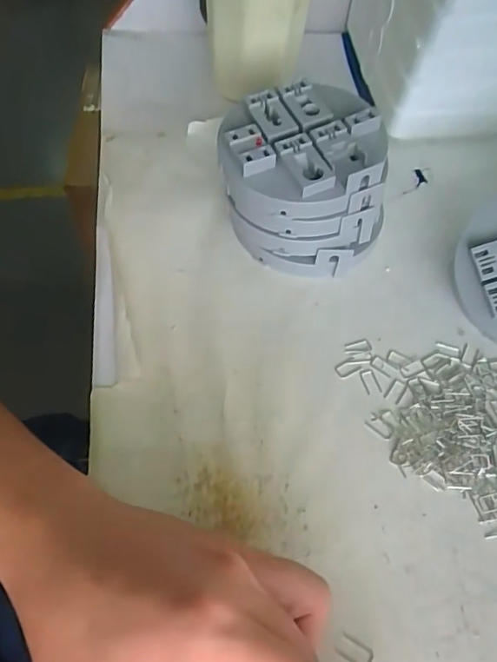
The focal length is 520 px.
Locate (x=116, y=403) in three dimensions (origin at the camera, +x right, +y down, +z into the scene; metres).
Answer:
(-0.074, 0.041, 0.295)

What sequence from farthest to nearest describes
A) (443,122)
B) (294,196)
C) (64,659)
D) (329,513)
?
(443,122)
(294,196)
(329,513)
(64,659)

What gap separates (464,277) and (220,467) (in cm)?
18.9

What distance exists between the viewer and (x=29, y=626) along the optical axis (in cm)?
19.6

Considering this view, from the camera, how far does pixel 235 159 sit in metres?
0.311

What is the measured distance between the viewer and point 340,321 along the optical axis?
333 millimetres

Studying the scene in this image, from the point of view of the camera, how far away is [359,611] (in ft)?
0.820

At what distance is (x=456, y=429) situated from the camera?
0.298m

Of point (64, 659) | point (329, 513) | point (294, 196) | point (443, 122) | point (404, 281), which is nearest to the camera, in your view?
point (64, 659)

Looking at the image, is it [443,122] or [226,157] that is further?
[443,122]

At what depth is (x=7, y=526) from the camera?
0.216 meters

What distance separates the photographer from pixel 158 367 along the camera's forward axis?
309 millimetres

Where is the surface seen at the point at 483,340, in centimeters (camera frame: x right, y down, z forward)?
(14.9, 0.6, 33.2)

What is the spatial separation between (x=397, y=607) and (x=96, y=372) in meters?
0.201

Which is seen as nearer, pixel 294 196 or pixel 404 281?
pixel 294 196

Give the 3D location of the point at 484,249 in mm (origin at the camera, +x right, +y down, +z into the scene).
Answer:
(144, -50, 320)

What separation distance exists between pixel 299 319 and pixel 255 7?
9.06 inches

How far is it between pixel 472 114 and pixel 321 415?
0.278m

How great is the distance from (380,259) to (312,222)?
0.072 meters

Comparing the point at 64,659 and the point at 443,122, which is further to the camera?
the point at 443,122

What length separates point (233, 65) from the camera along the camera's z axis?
46.3cm

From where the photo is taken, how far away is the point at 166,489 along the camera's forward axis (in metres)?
0.275

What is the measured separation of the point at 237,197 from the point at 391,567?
23.0 cm
